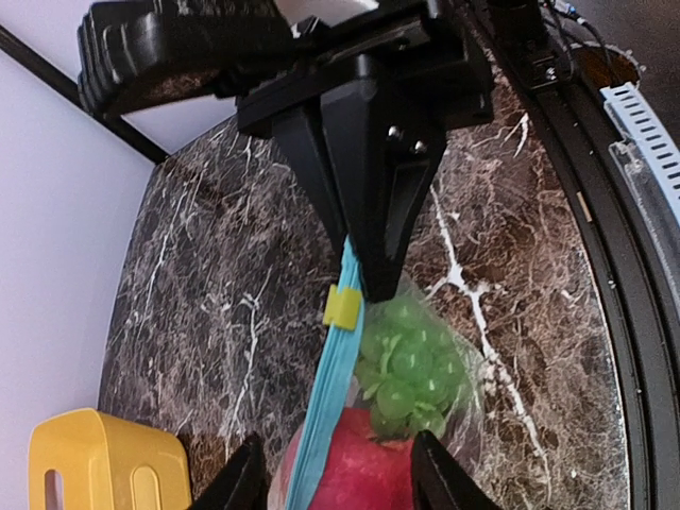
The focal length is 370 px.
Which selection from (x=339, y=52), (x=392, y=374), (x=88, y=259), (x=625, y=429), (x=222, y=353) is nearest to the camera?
(x=339, y=52)

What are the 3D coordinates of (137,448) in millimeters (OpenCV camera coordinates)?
(-193, 192, 293)

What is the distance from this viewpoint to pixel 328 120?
117 millimetres

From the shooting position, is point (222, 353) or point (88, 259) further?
point (88, 259)

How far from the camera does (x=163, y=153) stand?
2.647 ft

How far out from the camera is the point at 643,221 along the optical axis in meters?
0.21

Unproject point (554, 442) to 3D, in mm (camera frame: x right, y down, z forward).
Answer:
(155, 129, 198)

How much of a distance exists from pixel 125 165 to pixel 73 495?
67.9 cm

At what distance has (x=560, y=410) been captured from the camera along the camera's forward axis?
0.672ft

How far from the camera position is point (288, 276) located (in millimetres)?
390

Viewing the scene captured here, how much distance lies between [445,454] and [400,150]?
108 mm

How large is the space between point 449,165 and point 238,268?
0.27 metres

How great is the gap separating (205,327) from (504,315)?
338 millimetres

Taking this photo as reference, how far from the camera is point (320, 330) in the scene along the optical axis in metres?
0.34

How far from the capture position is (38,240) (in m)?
0.51

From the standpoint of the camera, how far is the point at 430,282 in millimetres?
302

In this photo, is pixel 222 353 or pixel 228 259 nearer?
pixel 222 353

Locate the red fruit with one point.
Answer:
[368,478]
